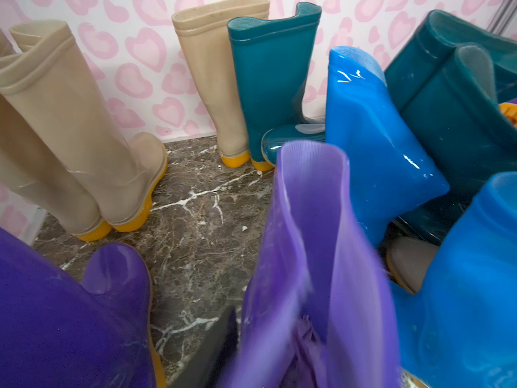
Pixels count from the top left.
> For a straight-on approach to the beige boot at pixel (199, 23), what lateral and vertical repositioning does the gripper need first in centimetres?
Left by 11.9 centimeters / up by 15.0 centimeters
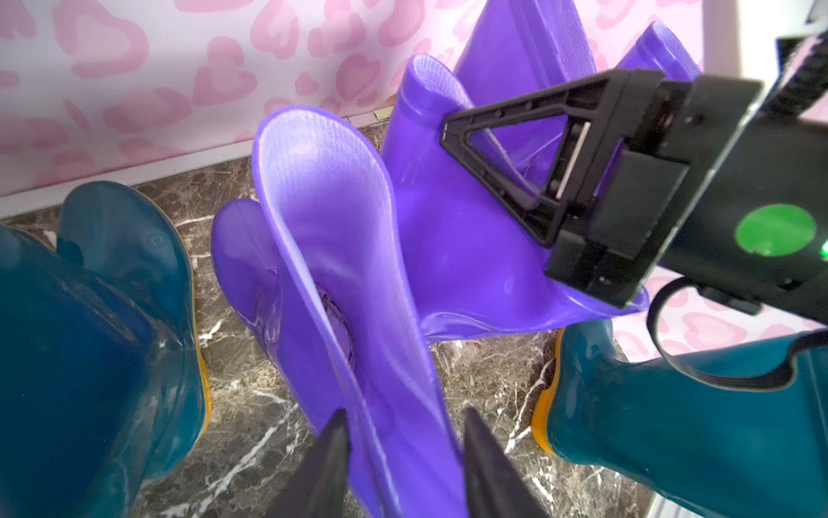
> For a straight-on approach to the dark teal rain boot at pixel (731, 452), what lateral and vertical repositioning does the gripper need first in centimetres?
Right by 26.7 centimeters / down by 15.0 centimeters
